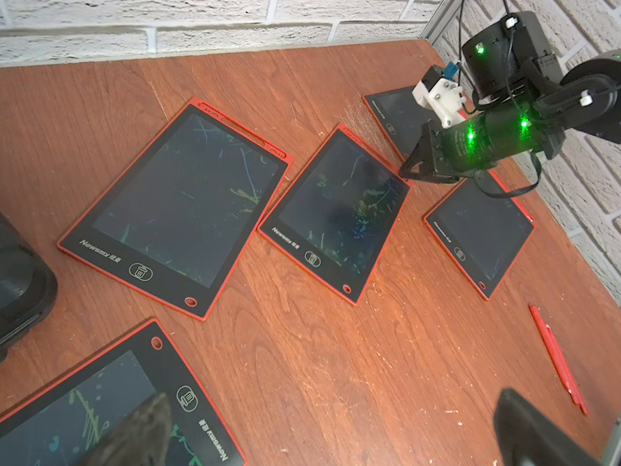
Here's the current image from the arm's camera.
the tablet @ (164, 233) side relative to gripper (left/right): Left.
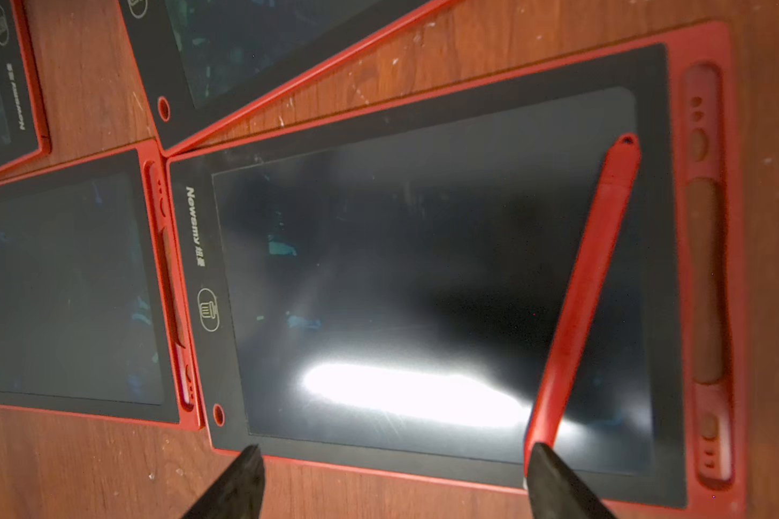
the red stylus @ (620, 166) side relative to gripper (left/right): Right.
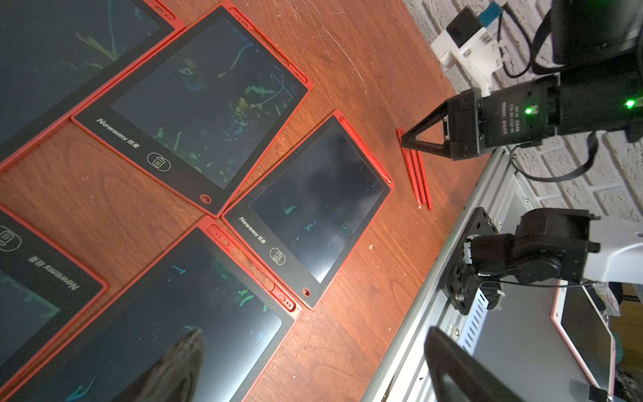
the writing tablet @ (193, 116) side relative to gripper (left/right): Left.
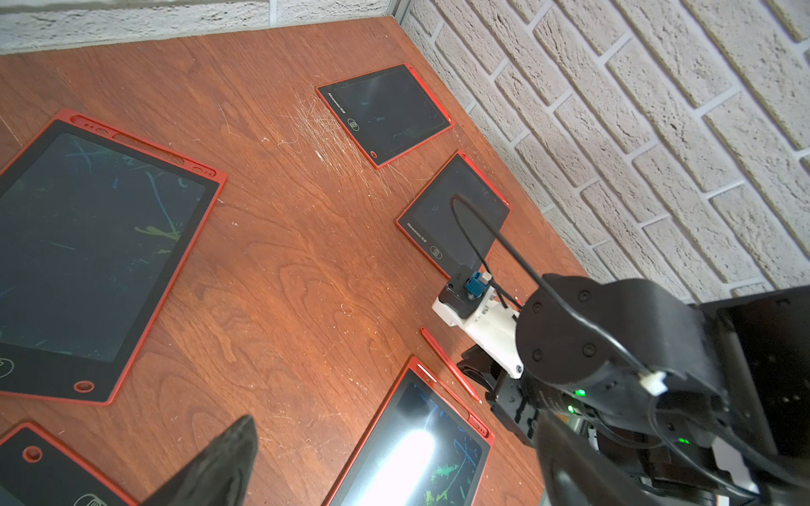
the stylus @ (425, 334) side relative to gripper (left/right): Right.
